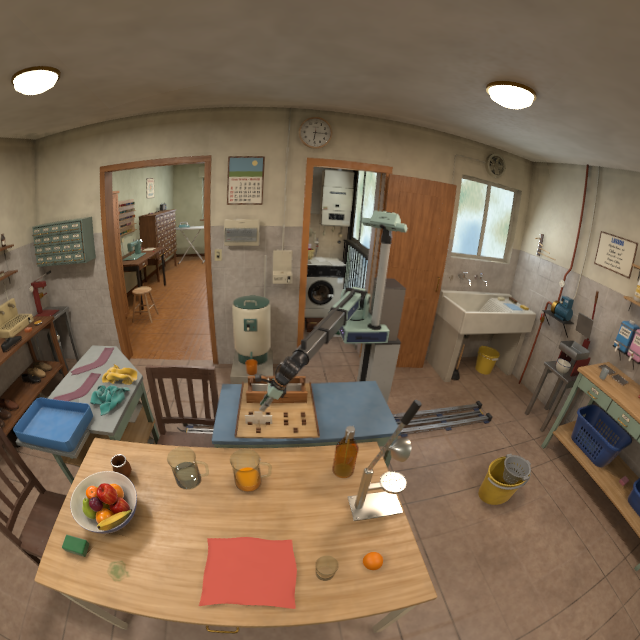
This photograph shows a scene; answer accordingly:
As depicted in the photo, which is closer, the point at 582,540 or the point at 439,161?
the point at 582,540

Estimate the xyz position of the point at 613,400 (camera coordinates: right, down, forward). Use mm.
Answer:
(2162, 593, 1526)

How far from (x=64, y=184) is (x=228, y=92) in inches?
77.38

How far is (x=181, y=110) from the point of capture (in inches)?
85.95

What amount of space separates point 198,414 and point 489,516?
2461mm

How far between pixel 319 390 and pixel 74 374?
1.556m

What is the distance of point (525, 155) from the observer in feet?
8.563

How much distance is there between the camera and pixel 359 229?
153.55 inches

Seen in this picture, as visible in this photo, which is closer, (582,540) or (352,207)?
(582,540)

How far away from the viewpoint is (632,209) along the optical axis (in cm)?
161.9

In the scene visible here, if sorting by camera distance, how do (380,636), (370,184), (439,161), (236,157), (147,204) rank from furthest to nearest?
(147,204), (370,184), (439,161), (236,157), (380,636)

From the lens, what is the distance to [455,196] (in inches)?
105.47

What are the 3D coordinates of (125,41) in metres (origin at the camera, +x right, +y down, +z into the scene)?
(-0.877, -1.255, 0.806)

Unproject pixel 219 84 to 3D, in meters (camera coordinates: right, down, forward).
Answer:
(-0.688, -1.611, 1.638)

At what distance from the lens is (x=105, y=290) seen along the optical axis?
274.1 centimetres

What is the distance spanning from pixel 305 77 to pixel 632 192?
9.359 ft

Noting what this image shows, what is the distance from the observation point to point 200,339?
3742 mm

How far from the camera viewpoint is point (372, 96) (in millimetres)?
1854

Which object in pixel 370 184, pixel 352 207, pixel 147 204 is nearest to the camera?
pixel 370 184

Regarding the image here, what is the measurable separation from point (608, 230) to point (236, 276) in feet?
11.933

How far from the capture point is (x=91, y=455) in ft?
3.547

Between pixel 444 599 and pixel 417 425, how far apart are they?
156.8 cm

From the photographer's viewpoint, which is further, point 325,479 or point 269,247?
point 269,247
